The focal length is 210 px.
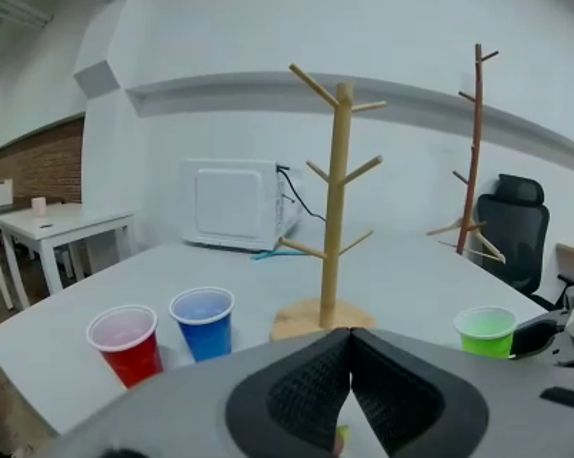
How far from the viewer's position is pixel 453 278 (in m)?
0.436

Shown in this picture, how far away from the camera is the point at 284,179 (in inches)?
25.16

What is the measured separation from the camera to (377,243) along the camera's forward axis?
75.9 cm

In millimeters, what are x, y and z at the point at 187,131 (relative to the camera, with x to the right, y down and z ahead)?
(-610, -562, 1228)

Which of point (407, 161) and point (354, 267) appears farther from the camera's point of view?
point (407, 161)

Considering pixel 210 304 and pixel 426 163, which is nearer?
pixel 210 304

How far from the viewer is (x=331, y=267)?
273mm

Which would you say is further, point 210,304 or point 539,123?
point 539,123

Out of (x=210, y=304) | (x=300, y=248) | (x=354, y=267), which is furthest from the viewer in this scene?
(x=354, y=267)

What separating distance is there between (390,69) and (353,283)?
101.2cm

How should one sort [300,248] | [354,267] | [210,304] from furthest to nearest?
[354,267] > [210,304] > [300,248]

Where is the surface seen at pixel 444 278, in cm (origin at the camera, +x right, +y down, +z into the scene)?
(39.1, 13.4, 44.2)

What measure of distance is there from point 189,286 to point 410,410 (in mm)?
452

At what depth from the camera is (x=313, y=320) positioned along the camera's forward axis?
31.6 centimetres

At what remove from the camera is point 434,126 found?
0.916 metres

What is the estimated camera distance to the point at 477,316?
0.619ft

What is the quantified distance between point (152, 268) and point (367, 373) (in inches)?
21.78

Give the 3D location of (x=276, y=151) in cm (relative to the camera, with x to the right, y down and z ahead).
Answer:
(-6.7, -40.9, 113.2)

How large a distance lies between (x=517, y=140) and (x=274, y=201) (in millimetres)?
1501

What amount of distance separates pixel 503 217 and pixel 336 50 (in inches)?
50.97

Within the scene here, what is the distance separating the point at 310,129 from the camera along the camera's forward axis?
107.2 centimetres

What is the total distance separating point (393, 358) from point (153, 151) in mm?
1622

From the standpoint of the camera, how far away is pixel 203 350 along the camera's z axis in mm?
232
